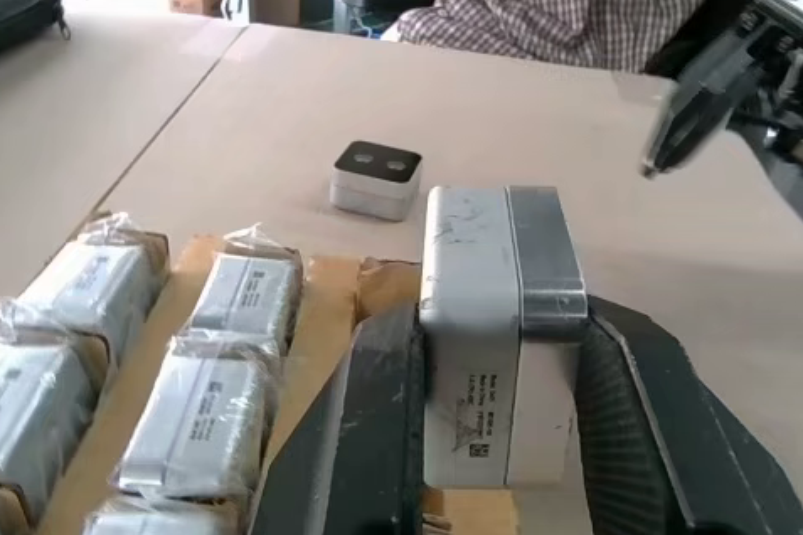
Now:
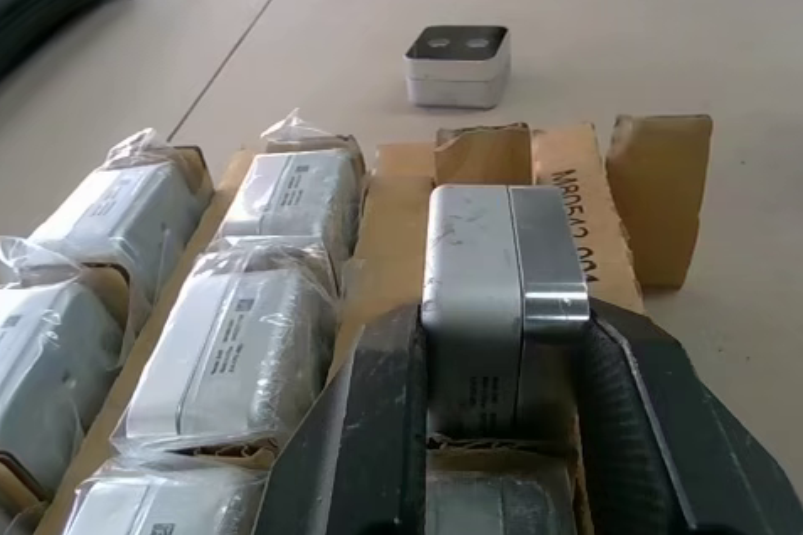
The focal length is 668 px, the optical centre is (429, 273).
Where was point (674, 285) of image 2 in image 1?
hidden
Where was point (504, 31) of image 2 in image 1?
[418, 158]
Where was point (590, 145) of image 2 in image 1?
hidden
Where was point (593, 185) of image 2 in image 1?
hidden
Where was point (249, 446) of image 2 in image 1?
[220, 498]
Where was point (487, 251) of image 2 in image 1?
moved
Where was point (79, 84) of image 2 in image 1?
[13, 123]
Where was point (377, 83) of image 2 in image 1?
[303, 180]
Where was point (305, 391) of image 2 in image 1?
[256, 459]
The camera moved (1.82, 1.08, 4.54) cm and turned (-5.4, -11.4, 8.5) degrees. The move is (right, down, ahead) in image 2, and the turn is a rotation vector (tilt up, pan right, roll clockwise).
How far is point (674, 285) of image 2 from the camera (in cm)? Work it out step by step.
Match in image 1: hidden, so can't triangulate
Depth by eye: about 18.2 cm
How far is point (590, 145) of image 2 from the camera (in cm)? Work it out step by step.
Match in image 1: hidden, so can't triangulate
Depth by eye: about 16.7 cm
